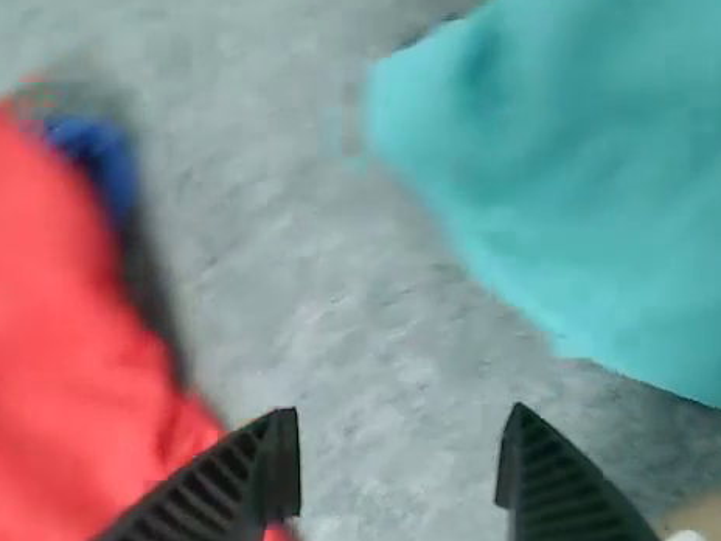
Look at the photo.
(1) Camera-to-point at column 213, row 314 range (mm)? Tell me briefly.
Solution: Depth: 253 mm.
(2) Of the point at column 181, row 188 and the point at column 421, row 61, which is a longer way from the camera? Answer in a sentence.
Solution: The point at column 181, row 188 is the farther one.
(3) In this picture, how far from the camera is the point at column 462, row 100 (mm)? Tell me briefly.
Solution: Roughly 212 mm.
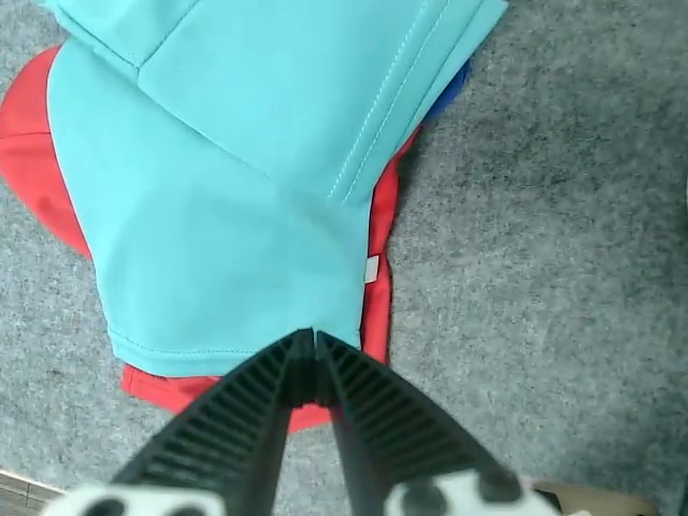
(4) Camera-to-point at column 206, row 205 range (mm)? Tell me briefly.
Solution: Depth: 198 mm.
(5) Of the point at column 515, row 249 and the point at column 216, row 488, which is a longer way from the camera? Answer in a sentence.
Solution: The point at column 515, row 249 is the farther one.
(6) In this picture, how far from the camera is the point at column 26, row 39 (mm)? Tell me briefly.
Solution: Roughly 269 mm.
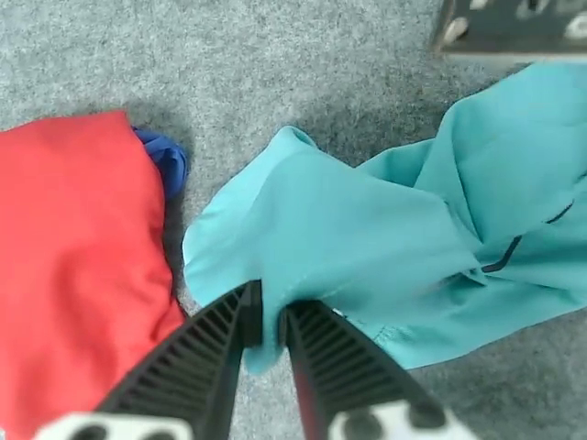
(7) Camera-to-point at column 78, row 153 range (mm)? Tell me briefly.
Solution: Depth: 219 mm.
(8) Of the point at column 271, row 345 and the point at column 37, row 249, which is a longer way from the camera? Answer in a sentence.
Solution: The point at column 37, row 249 is the farther one.
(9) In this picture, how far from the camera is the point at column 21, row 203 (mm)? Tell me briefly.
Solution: Roughly 215 mm.
